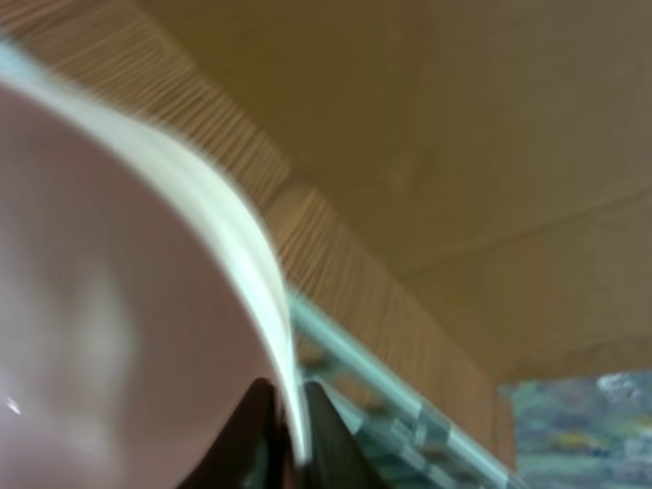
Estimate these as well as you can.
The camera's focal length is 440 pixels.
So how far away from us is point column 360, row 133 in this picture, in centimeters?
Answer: 37.7 cm from the camera.
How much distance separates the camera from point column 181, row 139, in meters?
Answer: Its depth is about 0.328 m.
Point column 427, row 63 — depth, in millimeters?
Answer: Approximately 328 mm.
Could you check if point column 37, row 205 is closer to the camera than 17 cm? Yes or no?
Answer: yes
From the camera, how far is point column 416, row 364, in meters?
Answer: Roughly 0.445 m from the viewpoint.
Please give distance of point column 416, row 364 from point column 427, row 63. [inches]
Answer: Roughly 10.9 in in a straight line.
